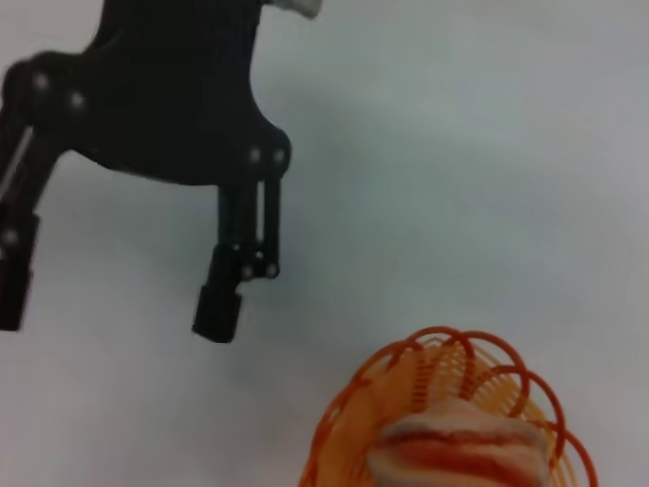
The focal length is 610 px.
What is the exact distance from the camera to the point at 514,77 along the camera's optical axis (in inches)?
16.35

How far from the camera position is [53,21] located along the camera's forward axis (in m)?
0.33

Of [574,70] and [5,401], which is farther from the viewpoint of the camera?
[574,70]

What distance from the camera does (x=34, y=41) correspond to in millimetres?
322

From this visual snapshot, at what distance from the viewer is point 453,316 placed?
0.31m

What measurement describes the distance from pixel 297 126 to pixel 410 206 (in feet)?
0.26

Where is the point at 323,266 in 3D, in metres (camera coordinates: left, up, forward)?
(0.004, -0.011, 0.309)

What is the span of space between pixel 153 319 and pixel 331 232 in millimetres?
99

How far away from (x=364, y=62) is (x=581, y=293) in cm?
18.9

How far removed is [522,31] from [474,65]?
0.06 metres

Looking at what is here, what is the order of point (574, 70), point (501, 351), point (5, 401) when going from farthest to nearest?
point (574, 70), point (501, 351), point (5, 401)

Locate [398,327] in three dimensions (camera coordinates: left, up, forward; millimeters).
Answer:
(-33, -40, 300)

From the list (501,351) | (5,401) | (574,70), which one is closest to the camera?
(5,401)

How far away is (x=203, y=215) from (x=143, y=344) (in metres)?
0.07

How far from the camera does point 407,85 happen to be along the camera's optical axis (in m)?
0.39

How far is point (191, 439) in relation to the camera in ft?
0.84

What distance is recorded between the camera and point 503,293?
1.071 ft

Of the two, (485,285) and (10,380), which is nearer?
(10,380)

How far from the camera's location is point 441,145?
36.9 centimetres

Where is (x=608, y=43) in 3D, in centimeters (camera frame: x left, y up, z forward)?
(-20.7, 15.0, 46.2)

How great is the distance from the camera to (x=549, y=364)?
315 mm
